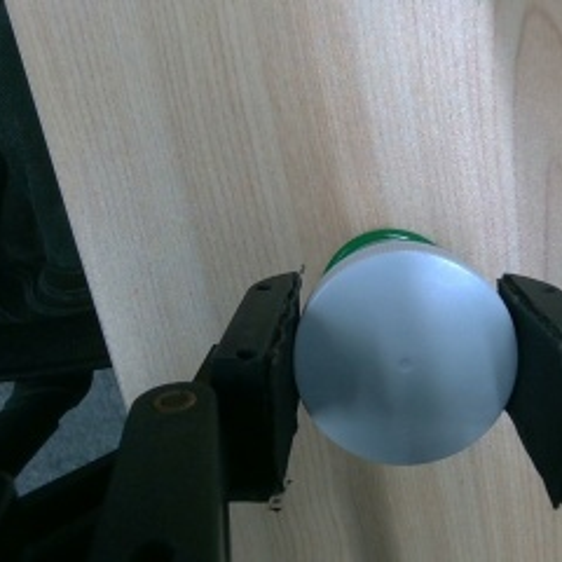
Q1. Edge to edge, how wide is the small bottle near column 406, row 347, in millimeters? Leave out the unit.
A1. 37

Q2. Quick one: depth of the small bottle near column 406, row 347, in millimeters? Leave out the unit.
A2. 83

